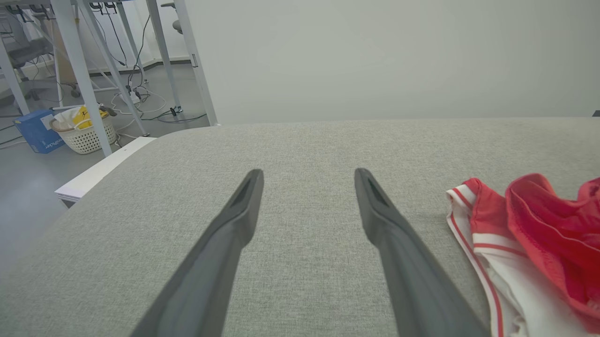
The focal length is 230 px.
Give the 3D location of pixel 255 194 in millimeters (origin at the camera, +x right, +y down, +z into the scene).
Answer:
(-18, 13, 90)

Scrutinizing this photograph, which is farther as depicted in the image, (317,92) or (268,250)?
(317,92)

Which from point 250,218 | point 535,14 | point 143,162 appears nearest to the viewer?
point 250,218

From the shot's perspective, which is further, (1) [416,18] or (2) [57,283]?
(1) [416,18]

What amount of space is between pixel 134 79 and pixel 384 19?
2.413 metres

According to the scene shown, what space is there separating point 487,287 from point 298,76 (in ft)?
1.942

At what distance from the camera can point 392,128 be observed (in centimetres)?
40.3

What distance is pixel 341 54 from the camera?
1.942 feet

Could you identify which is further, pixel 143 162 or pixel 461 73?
pixel 461 73

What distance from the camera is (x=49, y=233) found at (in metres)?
0.264

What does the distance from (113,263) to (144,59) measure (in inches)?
117.66

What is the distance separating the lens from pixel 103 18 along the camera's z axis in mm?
1922

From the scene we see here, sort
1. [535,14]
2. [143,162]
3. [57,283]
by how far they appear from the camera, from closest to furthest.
1. [57,283]
2. [143,162]
3. [535,14]

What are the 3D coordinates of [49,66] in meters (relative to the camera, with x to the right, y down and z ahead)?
(-2.340, -0.870, 1.990)

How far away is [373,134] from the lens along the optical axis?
0.383 meters

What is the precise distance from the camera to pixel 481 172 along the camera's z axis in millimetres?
280

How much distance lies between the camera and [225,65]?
0.639m

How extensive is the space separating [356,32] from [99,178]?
84.9 cm

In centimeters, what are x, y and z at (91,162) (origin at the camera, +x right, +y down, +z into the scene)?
(-104.3, 1.4, 110.2)

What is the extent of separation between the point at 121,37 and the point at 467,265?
112.95 inches

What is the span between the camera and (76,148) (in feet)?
3.751

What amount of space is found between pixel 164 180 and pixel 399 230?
1.093ft

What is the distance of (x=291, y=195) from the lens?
269 millimetres
